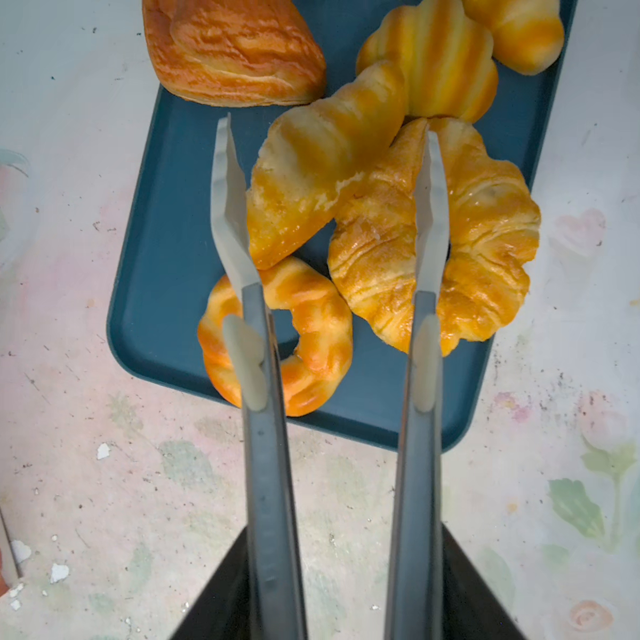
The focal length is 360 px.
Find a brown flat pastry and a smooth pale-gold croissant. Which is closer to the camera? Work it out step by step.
Brown flat pastry: pixel (233, 49), depth ~ 22.7 cm
Smooth pale-gold croissant: pixel (317, 166), depth ~ 19.8 cm
Comparison: 19.8 < 22.7
Closer: smooth pale-gold croissant
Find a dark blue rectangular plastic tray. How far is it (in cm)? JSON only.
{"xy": [173, 249], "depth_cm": 26.8}
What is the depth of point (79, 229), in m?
0.275
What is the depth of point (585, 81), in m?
0.265
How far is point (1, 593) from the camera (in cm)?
26.2
